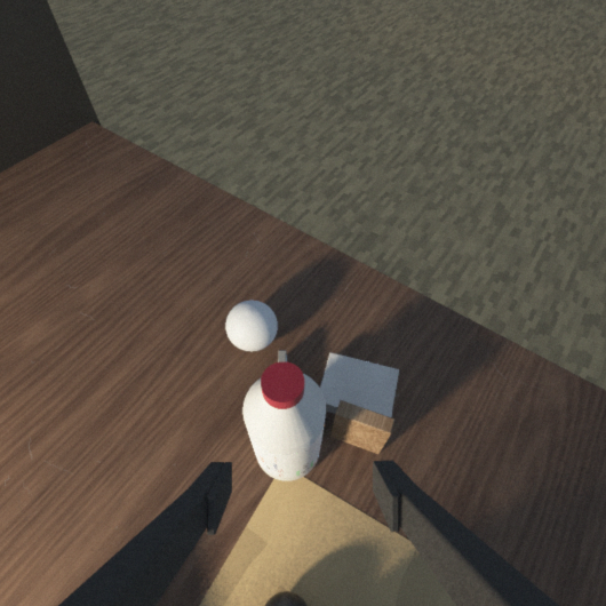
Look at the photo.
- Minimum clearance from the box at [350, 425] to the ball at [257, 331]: 4 in
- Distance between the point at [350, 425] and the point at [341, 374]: 3 in
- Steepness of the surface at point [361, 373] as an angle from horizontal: 0 degrees
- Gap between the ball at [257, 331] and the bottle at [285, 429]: 3 in
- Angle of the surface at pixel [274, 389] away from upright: 90 degrees
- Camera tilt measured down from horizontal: 55 degrees
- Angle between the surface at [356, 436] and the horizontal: 90 degrees
